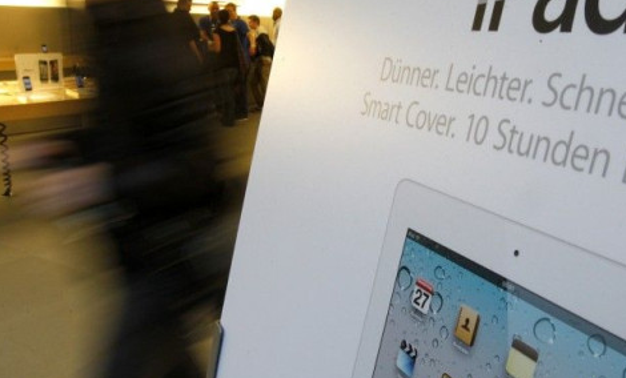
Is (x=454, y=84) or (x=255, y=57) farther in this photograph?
(x=255, y=57)

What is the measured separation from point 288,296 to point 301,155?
21cm

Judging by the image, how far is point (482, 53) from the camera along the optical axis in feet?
1.91

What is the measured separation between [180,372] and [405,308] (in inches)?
64.7

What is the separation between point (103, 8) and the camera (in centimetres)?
169

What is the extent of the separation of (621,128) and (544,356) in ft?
0.66

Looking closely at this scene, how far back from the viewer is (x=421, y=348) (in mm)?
615

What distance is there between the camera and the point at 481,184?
0.57m

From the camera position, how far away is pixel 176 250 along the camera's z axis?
6.02 feet

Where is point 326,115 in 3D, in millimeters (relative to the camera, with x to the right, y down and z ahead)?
(21, -103, 814)

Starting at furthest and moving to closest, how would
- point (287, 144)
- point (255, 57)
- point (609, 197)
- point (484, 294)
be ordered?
point (255, 57) > point (287, 144) > point (484, 294) > point (609, 197)

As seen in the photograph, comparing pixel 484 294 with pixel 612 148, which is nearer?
pixel 612 148

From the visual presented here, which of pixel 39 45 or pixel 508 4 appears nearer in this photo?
pixel 508 4

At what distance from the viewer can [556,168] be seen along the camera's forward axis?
0.50 metres

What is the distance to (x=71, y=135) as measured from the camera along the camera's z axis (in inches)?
73.6

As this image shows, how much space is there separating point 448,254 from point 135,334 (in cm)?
160

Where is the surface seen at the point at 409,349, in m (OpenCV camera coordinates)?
(0.11, 0.18, 0.63)

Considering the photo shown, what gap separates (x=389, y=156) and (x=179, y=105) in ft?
3.79

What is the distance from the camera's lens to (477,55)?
59cm

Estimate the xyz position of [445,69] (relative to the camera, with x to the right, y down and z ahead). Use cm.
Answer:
(15, -13, 63)

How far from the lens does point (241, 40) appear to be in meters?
7.85

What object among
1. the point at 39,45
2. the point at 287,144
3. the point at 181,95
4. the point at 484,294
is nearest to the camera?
the point at 484,294

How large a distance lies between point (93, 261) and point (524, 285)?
414cm
